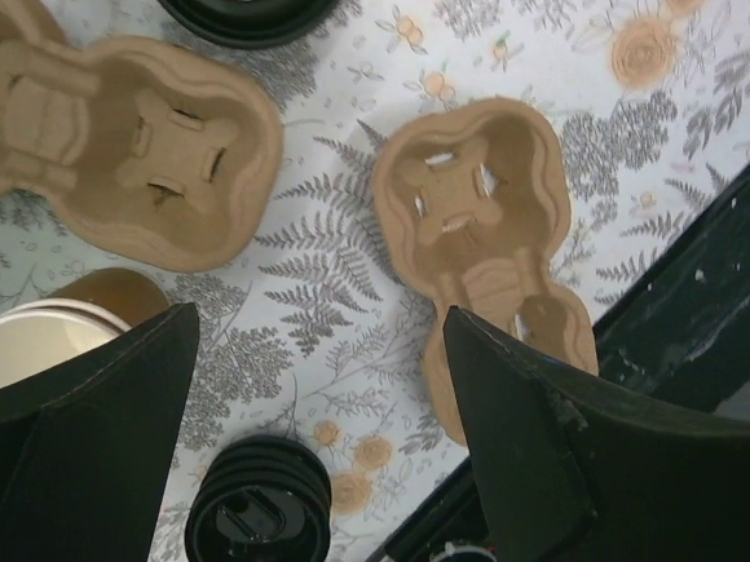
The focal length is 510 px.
Prompt: If a printed copy of the photo were rotated by 180 degrees twice, where would the cup be, left or right?
Response: left

Prompt: If the gripper needs to retreat from the cup, does it go left or right from the camera's viewpoint?
Response: right

Prompt: To get rid of the part of the brown pulp cup-carrier tray at pixel (150, 142) with a single half-width crop, which side should I cut away, left or right?
Response: left

